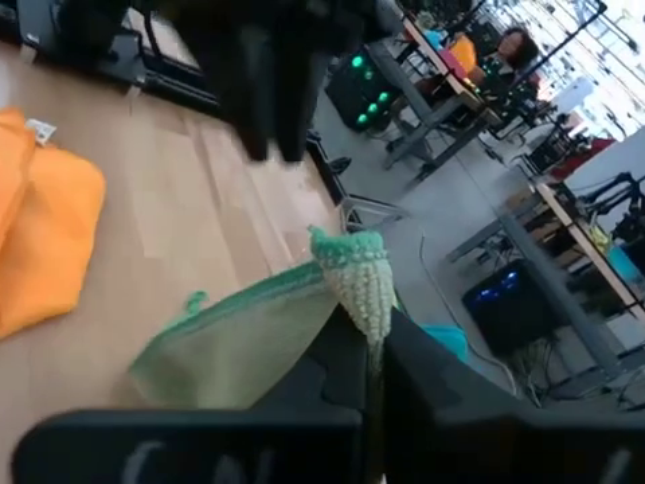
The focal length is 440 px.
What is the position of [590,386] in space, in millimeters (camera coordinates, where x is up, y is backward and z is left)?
(-945, -2813, -1756)

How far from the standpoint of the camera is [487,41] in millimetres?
3931

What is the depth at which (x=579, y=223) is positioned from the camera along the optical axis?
275.6 centimetres

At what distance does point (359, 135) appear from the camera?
11.924 ft

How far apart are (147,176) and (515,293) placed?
2.800 metres

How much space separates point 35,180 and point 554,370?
3.396 m

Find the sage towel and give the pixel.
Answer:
[355,274]

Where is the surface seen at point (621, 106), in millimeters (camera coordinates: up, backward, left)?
(1446, -4574, -3204)

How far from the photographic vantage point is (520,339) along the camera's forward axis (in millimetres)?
2782

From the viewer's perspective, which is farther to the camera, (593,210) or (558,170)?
(558,170)

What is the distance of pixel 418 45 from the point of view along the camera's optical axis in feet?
11.118

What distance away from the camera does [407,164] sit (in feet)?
13.100

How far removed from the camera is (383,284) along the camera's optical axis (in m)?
0.094

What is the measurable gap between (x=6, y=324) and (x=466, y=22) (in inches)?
174.77

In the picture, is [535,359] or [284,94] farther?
[535,359]

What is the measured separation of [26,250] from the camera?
0.995ft

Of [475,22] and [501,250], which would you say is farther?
[475,22]
